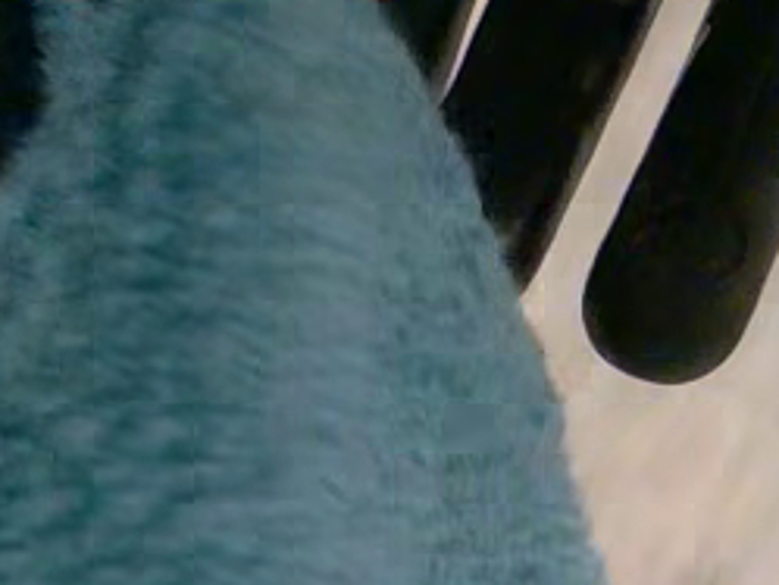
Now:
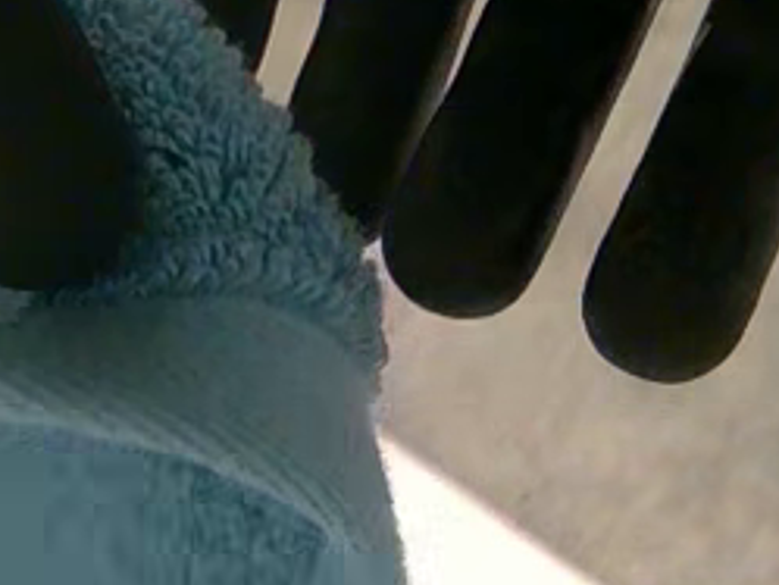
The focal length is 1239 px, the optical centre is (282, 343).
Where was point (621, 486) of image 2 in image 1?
out of view
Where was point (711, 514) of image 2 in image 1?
out of view
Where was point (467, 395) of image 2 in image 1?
out of view
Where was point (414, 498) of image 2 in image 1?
out of view
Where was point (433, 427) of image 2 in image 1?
out of view
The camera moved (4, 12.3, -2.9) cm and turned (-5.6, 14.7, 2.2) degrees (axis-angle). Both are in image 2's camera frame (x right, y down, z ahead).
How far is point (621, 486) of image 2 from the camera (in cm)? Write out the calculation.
Same point in image 1: out of view, so can't triangulate
Depth ≈ 66.3 cm
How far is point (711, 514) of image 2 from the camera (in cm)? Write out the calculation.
Same point in image 1: out of view, so can't triangulate
Depth ≈ 65.3 cm
